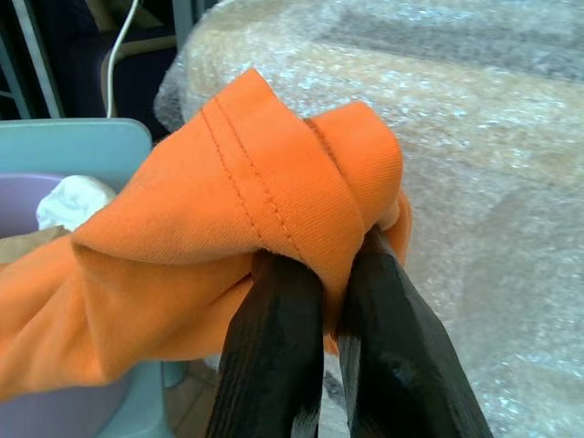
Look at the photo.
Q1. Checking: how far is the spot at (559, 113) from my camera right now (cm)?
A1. 18.9

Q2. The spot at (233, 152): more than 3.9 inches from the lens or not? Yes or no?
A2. no

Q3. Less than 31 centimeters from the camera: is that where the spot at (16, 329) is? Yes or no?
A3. yes

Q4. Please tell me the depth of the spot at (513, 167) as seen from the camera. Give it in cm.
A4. 20.2

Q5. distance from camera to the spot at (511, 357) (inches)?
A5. 9.5

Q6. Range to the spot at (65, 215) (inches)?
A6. 18.8

